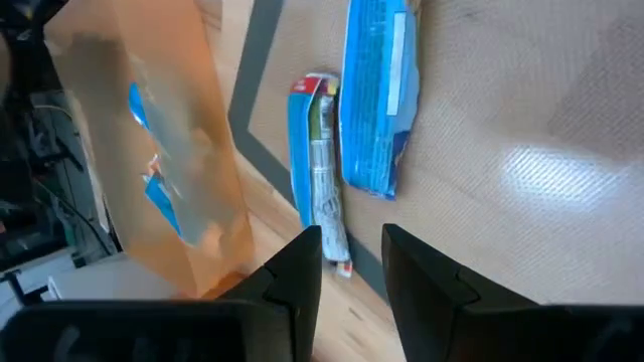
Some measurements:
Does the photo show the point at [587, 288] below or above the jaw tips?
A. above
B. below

B

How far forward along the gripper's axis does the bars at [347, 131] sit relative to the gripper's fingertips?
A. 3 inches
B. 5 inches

A

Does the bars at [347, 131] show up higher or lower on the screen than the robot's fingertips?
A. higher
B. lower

A

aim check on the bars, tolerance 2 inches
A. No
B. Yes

B

